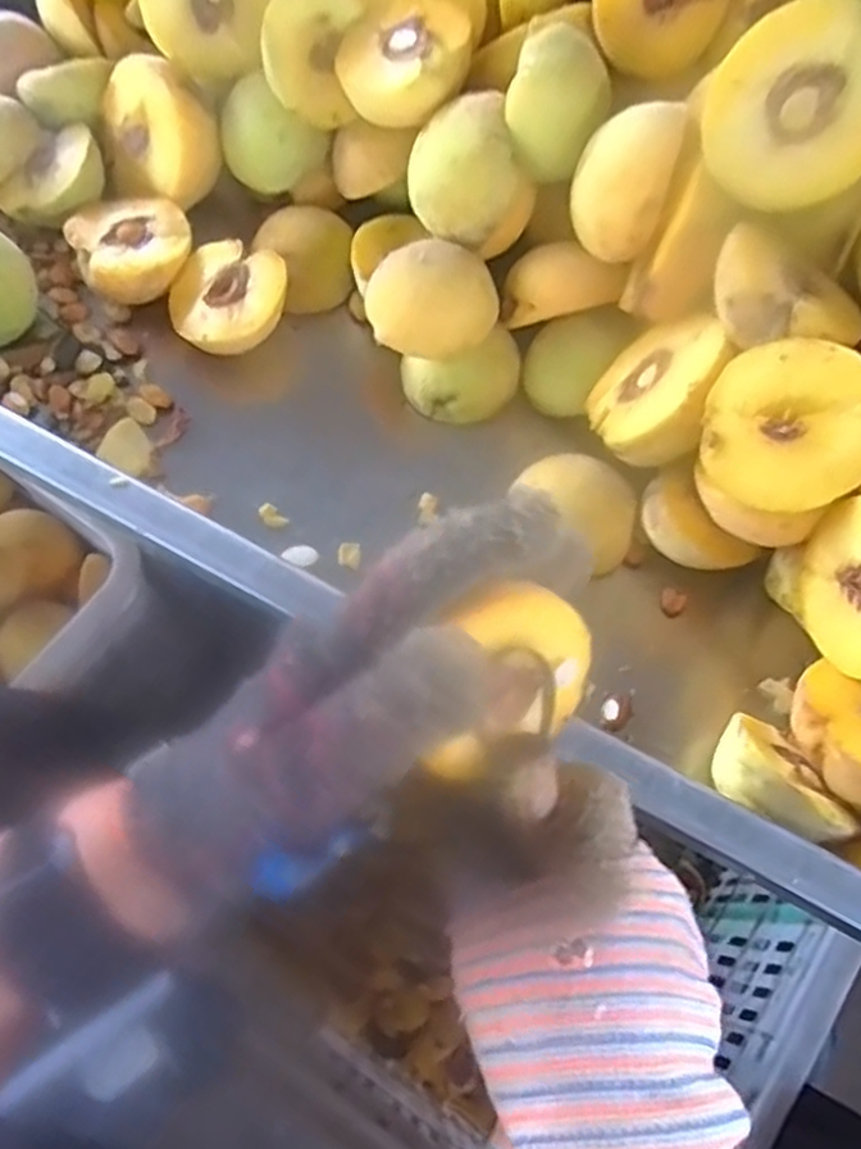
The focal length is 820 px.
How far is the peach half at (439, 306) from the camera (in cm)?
42.2
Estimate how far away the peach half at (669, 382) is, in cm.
39.0
